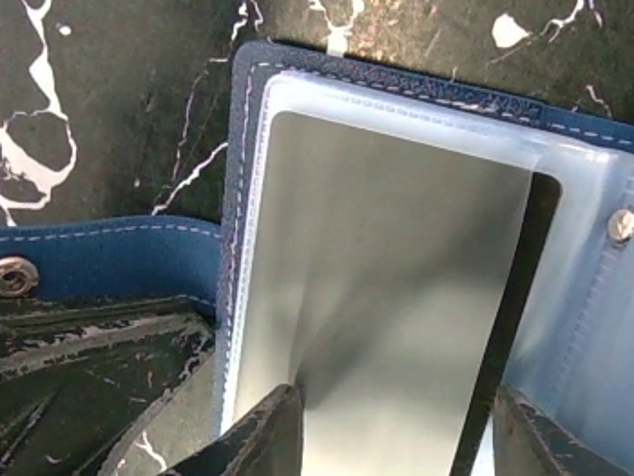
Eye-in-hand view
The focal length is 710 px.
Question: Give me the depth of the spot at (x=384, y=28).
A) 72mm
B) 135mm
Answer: B) 135mm

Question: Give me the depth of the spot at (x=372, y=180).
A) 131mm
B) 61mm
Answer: A) 131mm

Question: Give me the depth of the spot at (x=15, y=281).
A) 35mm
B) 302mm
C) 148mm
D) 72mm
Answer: C) 148mm

